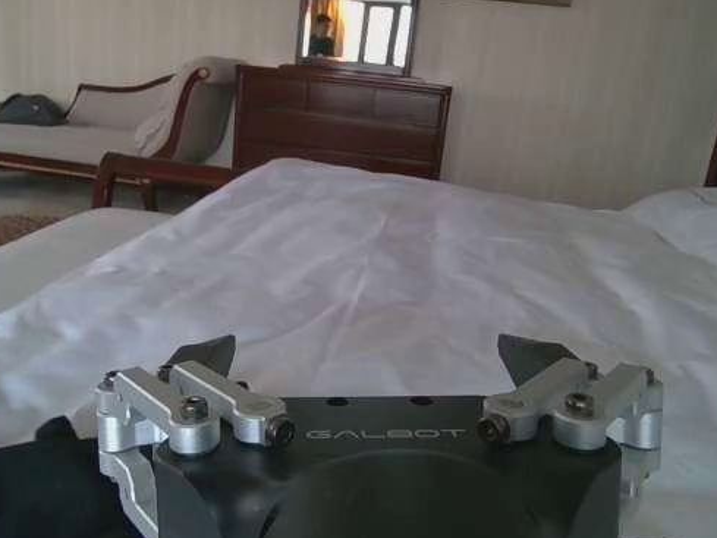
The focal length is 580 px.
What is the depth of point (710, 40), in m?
3.118
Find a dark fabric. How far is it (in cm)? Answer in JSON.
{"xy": [35, 499], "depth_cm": 32.3}
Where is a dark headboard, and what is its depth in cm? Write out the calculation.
Location: (371, 122)
Opposite edges: (237, 116), (445, 125)
Span in the image = √((445 − 237)² + (125 − 116)²) = 208 px
True span ≈ 111.5 cm
Depth = focal length × true span ÷ span in the image = 580 × 111.5 ÷ 208 = 310.9 cm
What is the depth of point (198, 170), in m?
1.701
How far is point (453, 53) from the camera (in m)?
3.336
